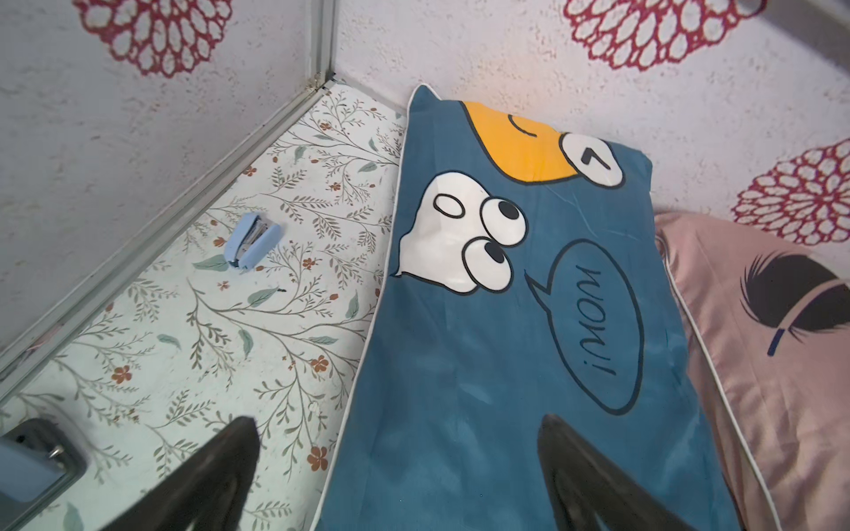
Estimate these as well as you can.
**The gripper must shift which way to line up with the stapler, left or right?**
left

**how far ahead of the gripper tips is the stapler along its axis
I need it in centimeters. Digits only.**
22.7

